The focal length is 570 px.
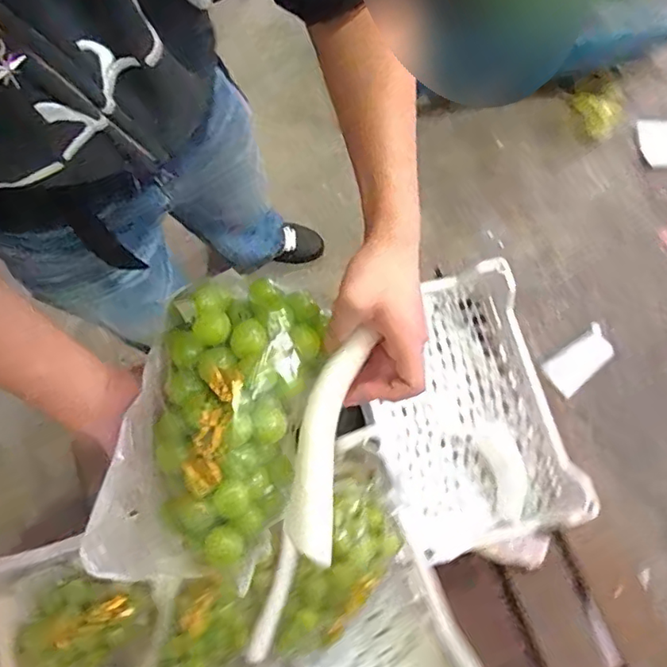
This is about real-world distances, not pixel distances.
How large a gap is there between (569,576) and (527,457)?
30.7 cm

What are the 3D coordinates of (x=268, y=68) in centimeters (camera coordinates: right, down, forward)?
(-18.5, -75.8, 162.8)

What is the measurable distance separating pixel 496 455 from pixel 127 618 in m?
0.832

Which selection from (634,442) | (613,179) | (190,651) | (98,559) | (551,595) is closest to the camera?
(98,559)

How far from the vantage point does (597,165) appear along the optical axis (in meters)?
1.779

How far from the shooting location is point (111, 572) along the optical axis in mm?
443

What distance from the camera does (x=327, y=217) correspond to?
1688 millimetres

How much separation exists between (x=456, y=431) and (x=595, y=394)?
576 mm

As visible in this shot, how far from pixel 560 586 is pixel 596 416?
0.511m

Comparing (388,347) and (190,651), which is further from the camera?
(190,651)

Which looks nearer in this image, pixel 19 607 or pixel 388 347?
pixel 388 347

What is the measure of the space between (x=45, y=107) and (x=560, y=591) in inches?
53.73

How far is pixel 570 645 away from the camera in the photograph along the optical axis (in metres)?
1.206

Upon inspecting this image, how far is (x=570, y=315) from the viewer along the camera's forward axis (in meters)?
1.650

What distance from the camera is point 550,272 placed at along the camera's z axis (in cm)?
169.5

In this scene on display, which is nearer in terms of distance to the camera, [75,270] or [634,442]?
[75,270]

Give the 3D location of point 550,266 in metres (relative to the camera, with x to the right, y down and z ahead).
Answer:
(0.650, -0.201, 1.702)

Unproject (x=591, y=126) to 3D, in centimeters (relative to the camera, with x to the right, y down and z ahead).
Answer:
(79.7, -64.0, 175.9)

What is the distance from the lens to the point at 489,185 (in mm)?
1745

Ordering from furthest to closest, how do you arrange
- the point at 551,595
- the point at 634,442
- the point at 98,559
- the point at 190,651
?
the point at 634,442
the point at 551,595
the point at 190,651
the point at 98,559

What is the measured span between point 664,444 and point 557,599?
1.814 feet

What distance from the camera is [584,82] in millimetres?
1751

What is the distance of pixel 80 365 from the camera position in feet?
1.628
